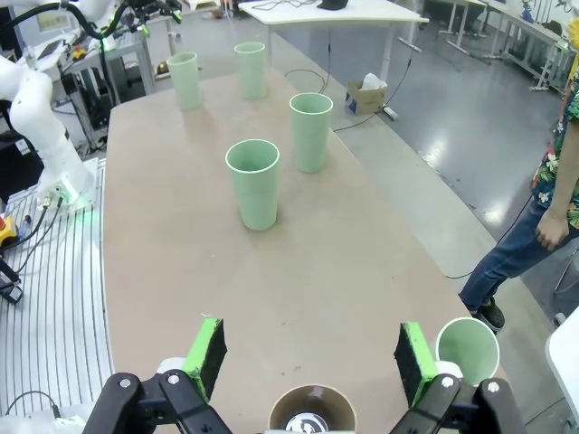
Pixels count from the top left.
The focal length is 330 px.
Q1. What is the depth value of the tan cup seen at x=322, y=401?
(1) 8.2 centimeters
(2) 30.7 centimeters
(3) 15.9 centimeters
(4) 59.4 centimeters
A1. 2

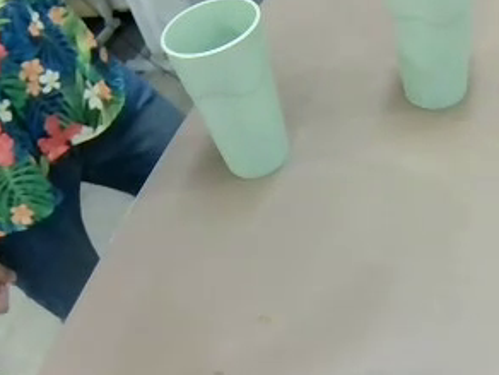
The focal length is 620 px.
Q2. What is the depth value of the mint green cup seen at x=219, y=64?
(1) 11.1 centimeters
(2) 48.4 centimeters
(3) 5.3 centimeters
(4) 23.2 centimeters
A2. 2

